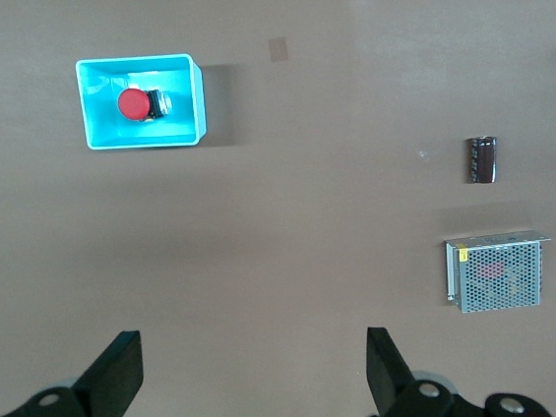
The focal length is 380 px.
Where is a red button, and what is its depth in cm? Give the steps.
Pixel: (134, 105)
Opposite edges: (118, 104), (149, 104)
Size in the image = 149 - 118 = 31 px
Real size ~ 3.7 cm
Depth = focal length * real size / size in the image = 380 * 3.7 / 31 = 45.4 cm
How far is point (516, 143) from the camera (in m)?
0.523
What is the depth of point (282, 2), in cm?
49.9
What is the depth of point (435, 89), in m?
0.513
